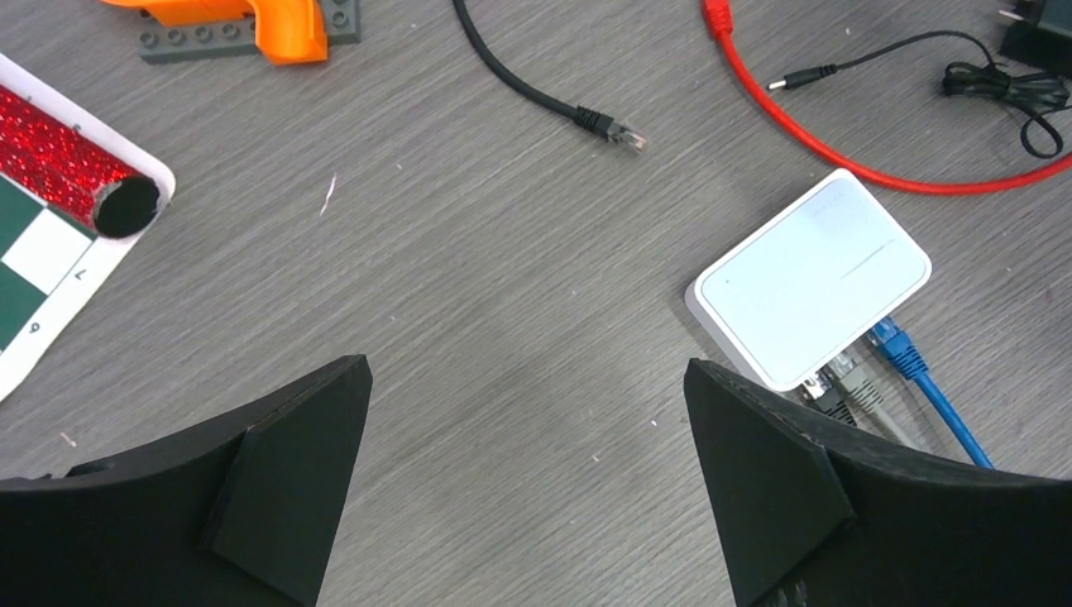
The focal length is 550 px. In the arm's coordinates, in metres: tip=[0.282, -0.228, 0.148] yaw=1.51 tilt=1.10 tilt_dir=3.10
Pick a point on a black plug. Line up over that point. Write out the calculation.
Black plug: pixel (1037, 44)
Going straight down, the gripper lands at: (538, 398)
Offset right in the image ~ 0.270 m
Offset up in the image ~ 0.186 m
Image right, in the arm's axes = (cos(yaw), sin(yaw)) = (cos(1.51), sin(1.51)) = (0.061, 0.998)
Image up, in the arm's axes = (-sin(yaw), cos(yaw)) = (-0.998, 0.061)
Move = offset right * image right + offset up * image up = 0.270 * (0.061, 0.998) + 0.186 * (-0.998, 0.061) = (-0.169, 0.281) m
Target = tip + move = (0.282, -0.228) + (-0.169, 0.281) = (0.113, 0.053) m
Distance to move = sqrt((-0.169)**2 + 0.281**2) = 0.328 m
Lined up already (within 0.02 m)? 0.328 >= 0.02, so no
